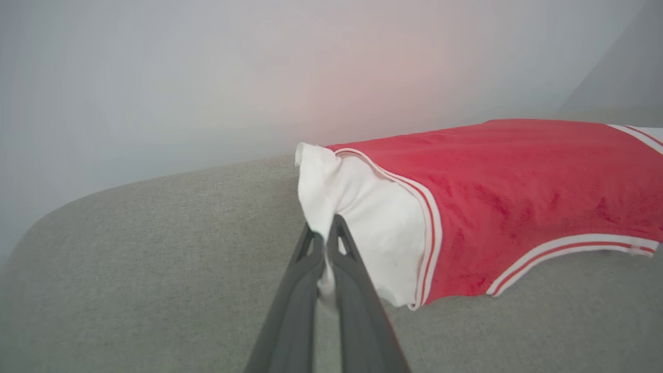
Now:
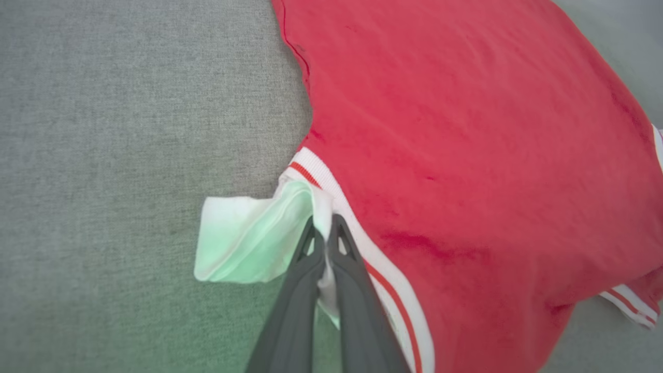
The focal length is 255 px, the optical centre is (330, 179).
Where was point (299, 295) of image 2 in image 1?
on the gripper
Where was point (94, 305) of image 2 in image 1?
out of view
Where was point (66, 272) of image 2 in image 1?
out of view
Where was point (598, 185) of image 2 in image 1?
out of view
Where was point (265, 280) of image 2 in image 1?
out of view
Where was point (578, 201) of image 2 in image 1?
out of view
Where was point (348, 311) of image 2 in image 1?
on the gripper
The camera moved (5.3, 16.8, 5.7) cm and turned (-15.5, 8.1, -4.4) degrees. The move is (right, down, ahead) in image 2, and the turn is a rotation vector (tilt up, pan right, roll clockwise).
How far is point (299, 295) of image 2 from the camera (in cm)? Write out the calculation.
In image 1: it moves with the camera, so can't triangulate
Depth ≈ 6.4 cm
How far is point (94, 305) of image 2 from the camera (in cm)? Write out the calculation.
In image 1: out of view, so can't triangulate
Depth ≈ 10.1 cm
